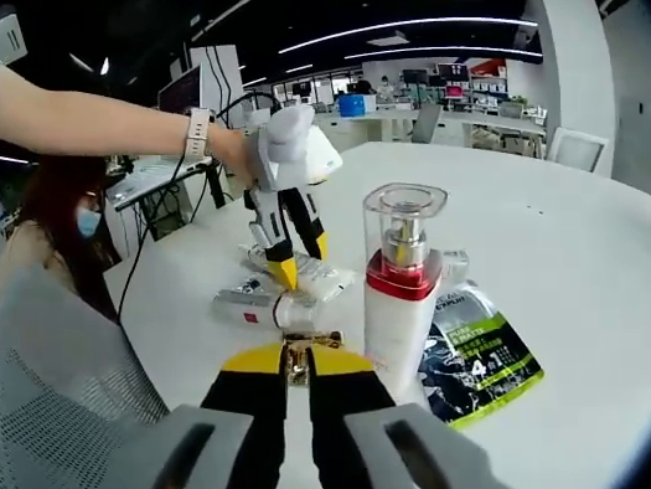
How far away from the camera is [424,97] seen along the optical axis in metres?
4.487

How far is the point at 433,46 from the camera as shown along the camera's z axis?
156.83 inches

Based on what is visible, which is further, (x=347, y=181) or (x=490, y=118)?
(x=490, y=118)

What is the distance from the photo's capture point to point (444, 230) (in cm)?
40.7

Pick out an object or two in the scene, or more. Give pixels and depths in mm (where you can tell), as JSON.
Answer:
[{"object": "grey mesh chair", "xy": [42, 391]}, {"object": "pump bottle", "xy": [401, 304], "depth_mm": 131}, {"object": "tube", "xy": [324, 284], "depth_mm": 303}]

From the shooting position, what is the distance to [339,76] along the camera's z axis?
475.2cm

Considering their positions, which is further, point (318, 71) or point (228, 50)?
point (318, 71)

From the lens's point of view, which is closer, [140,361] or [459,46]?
[140,361]

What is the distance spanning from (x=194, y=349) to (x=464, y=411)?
0.275 m

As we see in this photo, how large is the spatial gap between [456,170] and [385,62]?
538.9 centimetres

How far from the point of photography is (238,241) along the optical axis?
463 millimetres

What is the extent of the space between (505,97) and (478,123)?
10.446 feet

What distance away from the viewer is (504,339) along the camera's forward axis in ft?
0.671

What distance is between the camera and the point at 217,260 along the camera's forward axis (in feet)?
1.353

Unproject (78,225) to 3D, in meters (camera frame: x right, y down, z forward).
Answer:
(-0.547, -0.033, 0.389)

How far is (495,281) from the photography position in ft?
0.929

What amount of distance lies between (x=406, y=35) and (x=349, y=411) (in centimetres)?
619.4

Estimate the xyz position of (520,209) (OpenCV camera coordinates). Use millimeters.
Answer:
(407, -65, 429)
